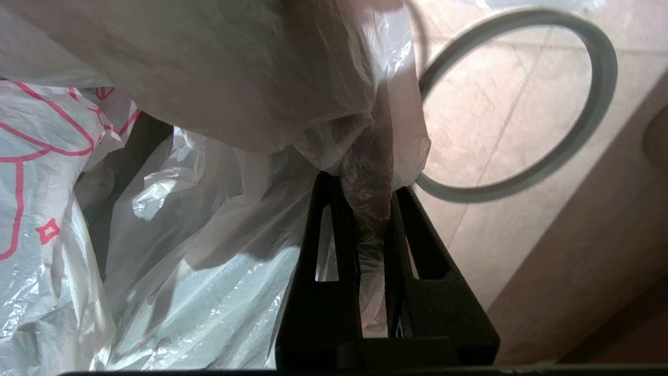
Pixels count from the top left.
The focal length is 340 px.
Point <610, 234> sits 0.621 metres from the camera.
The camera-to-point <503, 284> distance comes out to 0.700 metres.
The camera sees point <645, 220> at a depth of 0.605 metres.
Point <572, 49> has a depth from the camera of 0.356 metres.
